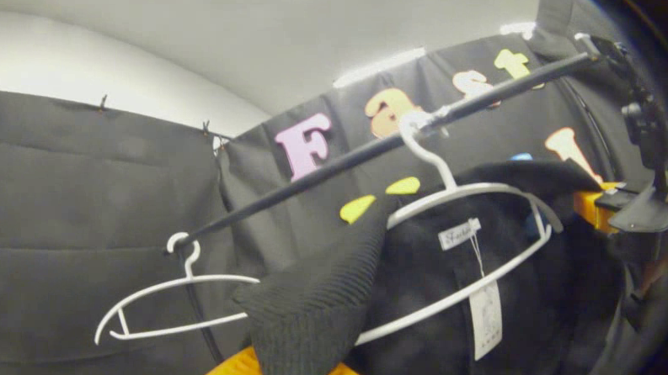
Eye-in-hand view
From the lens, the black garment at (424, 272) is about 23.0 centimeters away.
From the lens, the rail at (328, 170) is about 30.3 centimeters away.
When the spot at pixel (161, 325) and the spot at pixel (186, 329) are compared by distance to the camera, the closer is the spot at pixel (186, 329).
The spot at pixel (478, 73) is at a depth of 94.5 centimeters.
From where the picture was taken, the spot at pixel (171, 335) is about 65.5 centimeters away.
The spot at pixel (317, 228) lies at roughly 105.5 centimeters from the camera.
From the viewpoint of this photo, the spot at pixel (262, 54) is 217.3 centimeters away.
